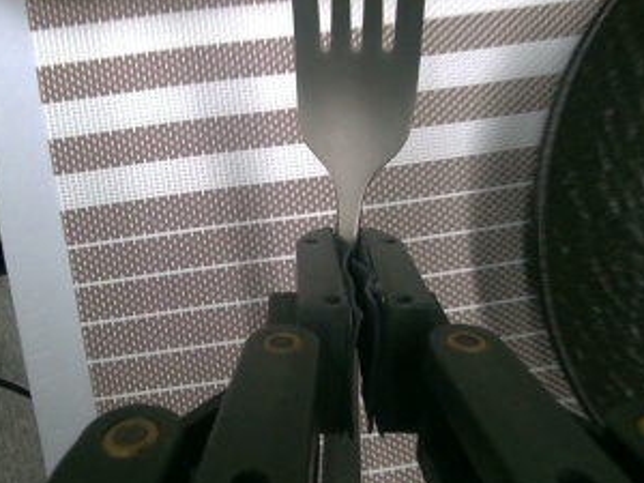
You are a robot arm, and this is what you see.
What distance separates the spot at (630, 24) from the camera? 13.6 cm.
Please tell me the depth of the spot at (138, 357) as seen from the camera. 15.2 cm.
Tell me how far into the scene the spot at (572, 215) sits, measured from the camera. 14.1 cm.
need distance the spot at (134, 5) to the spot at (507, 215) 13.8 cm.
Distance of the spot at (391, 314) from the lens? 7.6 cm.
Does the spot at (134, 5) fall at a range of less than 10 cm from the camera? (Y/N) N.
